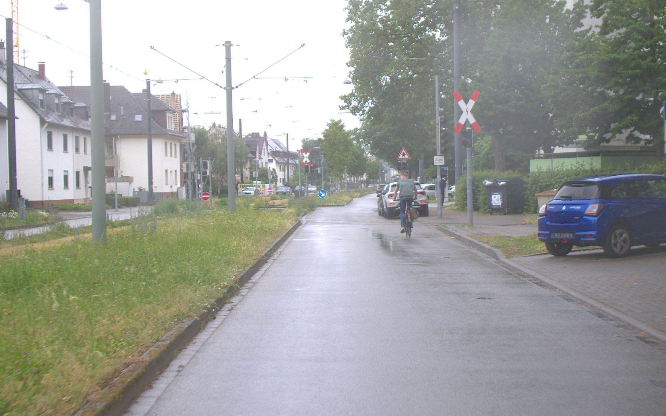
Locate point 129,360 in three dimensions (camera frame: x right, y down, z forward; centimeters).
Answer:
(-157, 116, 958)

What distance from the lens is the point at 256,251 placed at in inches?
871

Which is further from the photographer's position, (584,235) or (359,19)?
(359,19)

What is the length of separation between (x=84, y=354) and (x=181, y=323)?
285 cm

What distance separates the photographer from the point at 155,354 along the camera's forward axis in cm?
1010

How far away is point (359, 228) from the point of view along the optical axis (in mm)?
38891

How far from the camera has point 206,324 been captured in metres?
12.6

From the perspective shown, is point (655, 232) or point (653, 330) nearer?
point (653, 330)

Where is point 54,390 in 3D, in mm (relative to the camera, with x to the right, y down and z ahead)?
(-1750, 1143, 7823)

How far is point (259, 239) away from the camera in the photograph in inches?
1061

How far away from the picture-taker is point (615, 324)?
43.5 ft

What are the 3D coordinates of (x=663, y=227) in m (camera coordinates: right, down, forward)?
(6.00, 0.35, 22.55)

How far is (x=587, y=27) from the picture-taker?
53517 millimetres

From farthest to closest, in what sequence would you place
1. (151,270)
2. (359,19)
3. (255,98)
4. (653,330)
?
(359,19) > (255,98) > (151,270) > (653,330)

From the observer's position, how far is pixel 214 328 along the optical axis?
12.9m

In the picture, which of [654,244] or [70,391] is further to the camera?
[654,244]

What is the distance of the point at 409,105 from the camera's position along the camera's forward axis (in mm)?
75817

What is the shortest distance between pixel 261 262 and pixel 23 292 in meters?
7.92

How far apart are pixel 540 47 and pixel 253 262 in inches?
1302

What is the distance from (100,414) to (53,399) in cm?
30

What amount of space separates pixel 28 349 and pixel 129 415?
5.49ft

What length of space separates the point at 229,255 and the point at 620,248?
7.03 m

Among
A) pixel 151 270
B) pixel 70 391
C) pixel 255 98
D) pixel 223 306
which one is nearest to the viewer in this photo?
pixel 70 391
